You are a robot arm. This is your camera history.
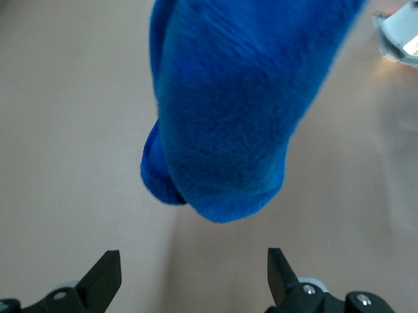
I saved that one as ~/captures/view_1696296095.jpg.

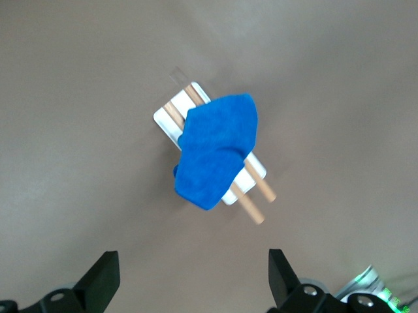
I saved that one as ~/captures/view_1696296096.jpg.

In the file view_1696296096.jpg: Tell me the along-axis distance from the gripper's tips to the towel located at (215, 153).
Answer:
17.6cm.
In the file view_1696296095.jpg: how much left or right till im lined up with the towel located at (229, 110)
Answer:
1.9cm to the right.
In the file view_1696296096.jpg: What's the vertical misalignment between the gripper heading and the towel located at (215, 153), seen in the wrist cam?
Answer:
5.5cm up.
